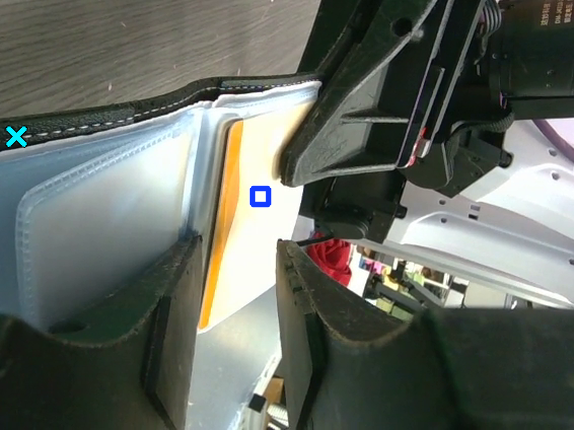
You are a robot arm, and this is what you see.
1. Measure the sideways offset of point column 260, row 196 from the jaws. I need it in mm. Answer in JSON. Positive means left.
{"left_mm": -9}
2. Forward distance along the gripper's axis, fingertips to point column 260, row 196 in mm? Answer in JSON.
{"estimate_mm": 20}
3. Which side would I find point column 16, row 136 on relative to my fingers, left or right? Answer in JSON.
{"estimate": "left"}
